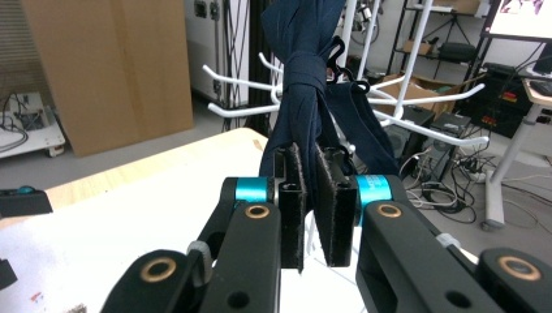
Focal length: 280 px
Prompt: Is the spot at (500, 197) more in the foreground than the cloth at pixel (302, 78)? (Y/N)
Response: N

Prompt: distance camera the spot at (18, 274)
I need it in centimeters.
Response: 30.2 centimeters

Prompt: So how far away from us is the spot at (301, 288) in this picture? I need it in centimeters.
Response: 30.4 centimeters

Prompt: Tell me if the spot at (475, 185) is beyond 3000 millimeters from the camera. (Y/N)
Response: N

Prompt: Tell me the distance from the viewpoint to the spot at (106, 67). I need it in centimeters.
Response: 159.4 centimeters

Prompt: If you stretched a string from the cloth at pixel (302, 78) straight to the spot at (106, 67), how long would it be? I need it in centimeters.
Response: 183.7 centimeters

